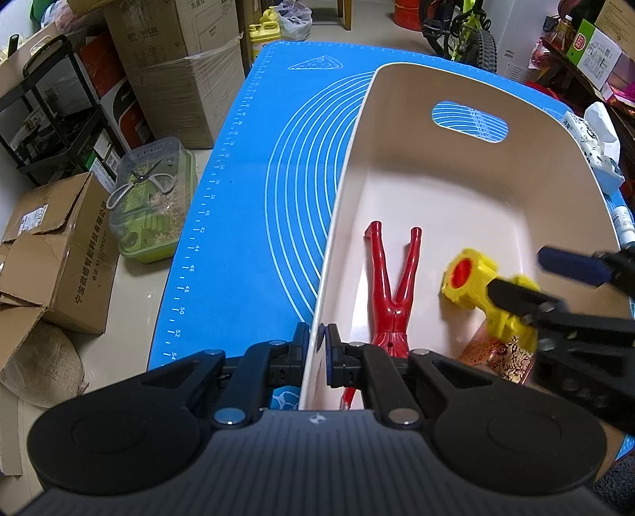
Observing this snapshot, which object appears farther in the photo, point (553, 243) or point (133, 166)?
point (133, 166)

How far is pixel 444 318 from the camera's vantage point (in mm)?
231

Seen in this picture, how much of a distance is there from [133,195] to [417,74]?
2.385 feet

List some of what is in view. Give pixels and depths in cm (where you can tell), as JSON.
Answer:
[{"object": "patterned red-and-gold box", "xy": [500, 357]}, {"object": "cream bin", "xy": [468, 167], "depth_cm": 27.8}, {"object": "yellow toy", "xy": [476, 278], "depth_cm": 19.2}]

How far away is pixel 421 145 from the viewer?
27.4 centimetres

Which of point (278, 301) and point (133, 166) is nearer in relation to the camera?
point (278, 301)

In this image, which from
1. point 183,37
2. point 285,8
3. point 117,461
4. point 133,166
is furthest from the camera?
point 285,8

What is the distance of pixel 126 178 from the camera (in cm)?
66.7

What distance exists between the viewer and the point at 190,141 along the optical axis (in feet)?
2.958

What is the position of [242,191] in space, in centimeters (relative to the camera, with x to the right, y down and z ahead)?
(-7.9, -6.8, 28.7)

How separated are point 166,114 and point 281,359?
0.996 m

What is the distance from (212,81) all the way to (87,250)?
24.30 inches

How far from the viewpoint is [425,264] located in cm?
25.2

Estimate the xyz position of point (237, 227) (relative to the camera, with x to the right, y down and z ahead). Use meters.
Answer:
(-0.077, -0.029, 0.268)

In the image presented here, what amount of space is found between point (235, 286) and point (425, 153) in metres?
0.227

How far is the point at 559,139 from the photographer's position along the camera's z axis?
195 millimetres

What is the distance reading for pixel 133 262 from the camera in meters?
0.741

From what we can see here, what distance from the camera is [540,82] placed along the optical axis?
0.854 metres
